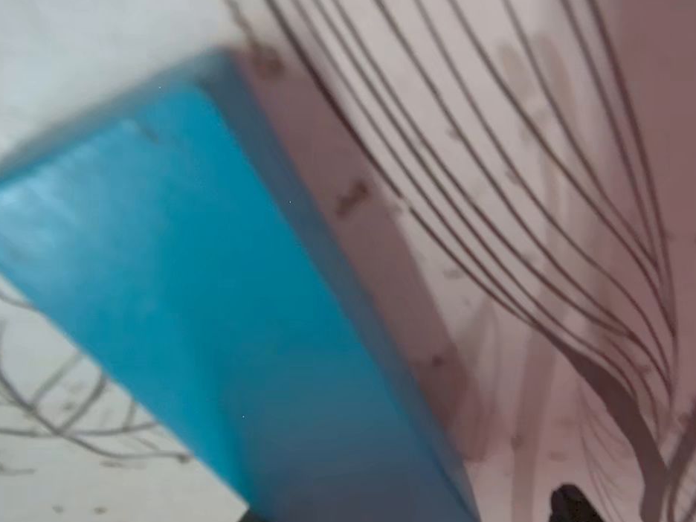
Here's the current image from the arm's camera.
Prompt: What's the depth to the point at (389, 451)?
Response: 7.9 centimetres.

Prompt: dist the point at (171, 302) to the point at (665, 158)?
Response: 7.5 centimetres.

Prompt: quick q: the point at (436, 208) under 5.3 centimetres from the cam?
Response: No.

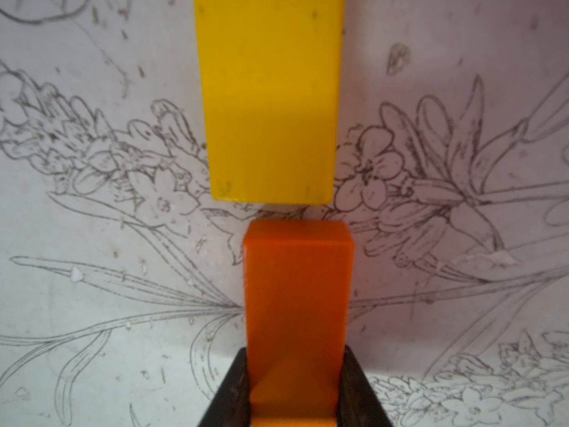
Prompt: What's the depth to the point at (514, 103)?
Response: 6.6 centimetres.

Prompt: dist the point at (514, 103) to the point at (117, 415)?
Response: 18.4 centimetres.

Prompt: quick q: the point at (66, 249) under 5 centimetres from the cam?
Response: No.

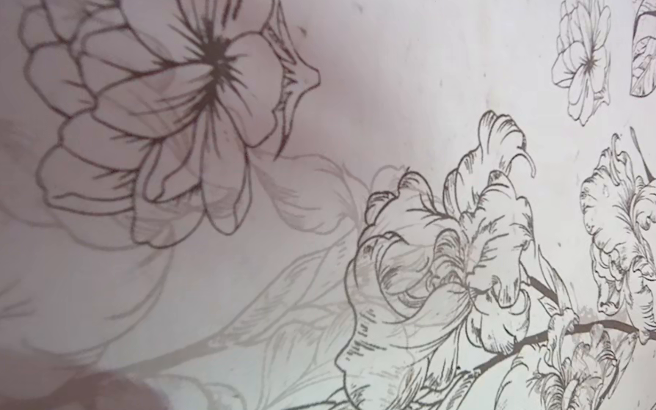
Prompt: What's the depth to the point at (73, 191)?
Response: 9.3 centimetres.

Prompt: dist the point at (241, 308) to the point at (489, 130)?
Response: 9.6 centimetres.

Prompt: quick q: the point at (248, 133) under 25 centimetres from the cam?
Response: Yes.

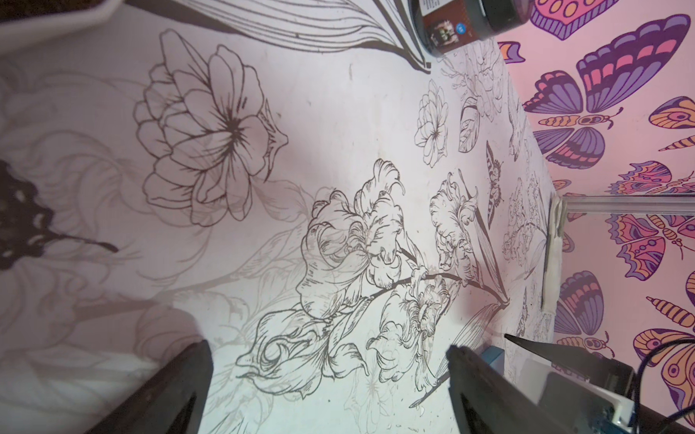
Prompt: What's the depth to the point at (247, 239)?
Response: 10.4 centimetres.

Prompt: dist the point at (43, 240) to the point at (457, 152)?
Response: 26.6 centimetres.

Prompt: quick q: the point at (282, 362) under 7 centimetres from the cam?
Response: No.

